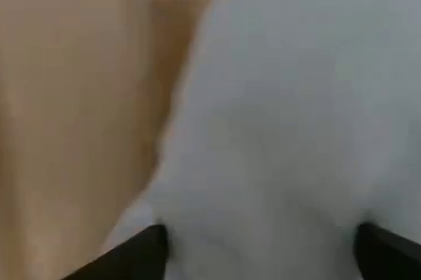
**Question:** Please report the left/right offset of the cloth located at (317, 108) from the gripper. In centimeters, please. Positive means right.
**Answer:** 1.5

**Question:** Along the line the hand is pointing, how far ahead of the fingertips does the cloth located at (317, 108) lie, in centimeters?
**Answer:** 0.7

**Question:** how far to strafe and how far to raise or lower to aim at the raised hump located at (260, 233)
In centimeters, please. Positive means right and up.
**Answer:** -0.1, 0.2

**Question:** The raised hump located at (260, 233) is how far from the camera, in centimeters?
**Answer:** 10.9

